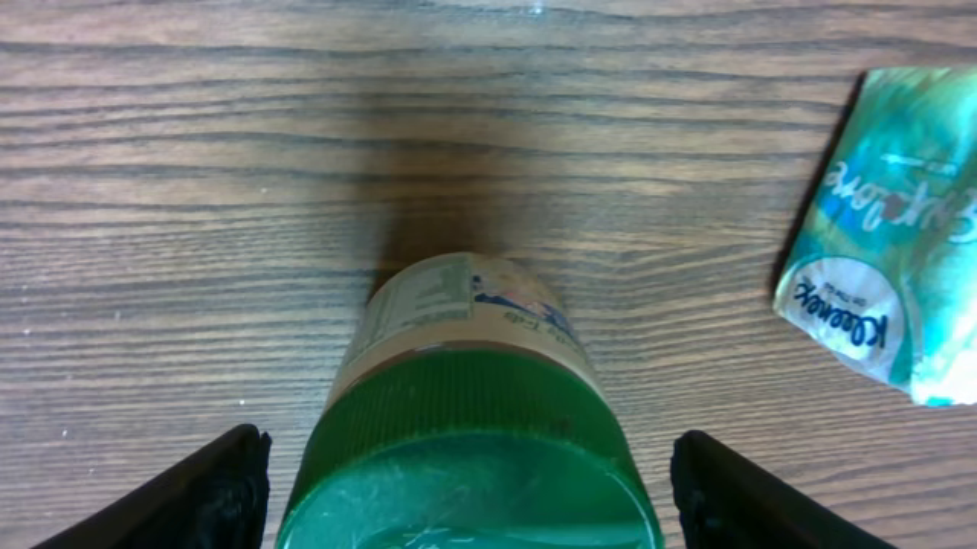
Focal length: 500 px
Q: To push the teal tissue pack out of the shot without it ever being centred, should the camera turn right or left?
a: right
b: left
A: b
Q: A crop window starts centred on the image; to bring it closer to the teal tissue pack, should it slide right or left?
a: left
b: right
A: b
